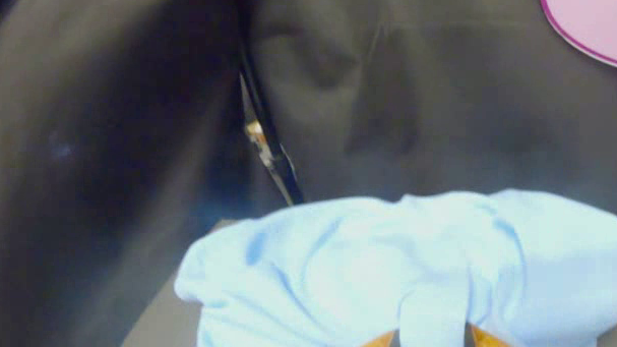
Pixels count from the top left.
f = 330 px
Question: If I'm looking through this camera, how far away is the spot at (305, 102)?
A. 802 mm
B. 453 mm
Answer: B

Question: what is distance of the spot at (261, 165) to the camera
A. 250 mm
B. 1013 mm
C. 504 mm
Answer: C

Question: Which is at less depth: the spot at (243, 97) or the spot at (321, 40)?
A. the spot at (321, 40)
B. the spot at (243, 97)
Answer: A

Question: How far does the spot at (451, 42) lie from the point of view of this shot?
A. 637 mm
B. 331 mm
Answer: B

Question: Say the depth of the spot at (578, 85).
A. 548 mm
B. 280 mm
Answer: B

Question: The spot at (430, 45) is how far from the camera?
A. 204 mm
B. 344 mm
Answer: B

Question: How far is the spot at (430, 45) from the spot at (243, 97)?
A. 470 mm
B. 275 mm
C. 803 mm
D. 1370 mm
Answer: B

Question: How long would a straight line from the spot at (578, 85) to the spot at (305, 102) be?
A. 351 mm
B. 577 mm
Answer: A

